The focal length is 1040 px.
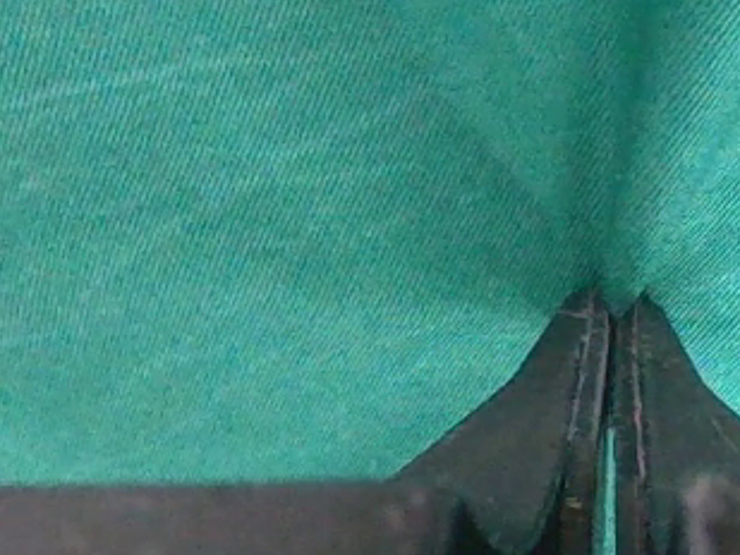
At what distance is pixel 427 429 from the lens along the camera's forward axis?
165 millimetres

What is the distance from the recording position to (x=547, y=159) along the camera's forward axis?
12.6 cm

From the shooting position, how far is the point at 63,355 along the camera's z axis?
0.579ft

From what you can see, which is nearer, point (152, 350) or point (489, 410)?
point (489, 410)

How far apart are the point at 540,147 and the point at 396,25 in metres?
0.023

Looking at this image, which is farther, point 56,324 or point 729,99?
point 56,324

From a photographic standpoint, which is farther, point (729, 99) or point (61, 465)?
point (61, 465)

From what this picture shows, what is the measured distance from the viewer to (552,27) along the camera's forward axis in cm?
11.5

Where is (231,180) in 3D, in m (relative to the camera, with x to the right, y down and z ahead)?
(-0.017, -0.013, 0.144)

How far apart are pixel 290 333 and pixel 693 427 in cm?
8.1

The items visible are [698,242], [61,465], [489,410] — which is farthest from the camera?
[61,465]

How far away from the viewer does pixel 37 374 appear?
181 millimetres

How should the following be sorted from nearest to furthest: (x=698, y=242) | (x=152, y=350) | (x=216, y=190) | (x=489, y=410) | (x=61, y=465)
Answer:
1. (x=489, y=410)
2. (x=698, y=242)
3. (x=216, y=190)
4. (x=152, y=350)
5. (x=61, y=465)

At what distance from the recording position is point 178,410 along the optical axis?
7.03 inches

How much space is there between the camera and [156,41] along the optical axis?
0.441 ft

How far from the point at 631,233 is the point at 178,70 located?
6.0 centimetres

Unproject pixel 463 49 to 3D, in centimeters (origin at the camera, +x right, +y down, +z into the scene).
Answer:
(1.1, -2.7, 12.2)

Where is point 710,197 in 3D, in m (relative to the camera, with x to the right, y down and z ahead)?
(0.040, -0.009, 0.117)

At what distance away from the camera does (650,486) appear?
7.6 cm

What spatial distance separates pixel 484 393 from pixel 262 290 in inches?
1.40

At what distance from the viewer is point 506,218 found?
135 millimetres

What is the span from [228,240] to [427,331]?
0.030 meters
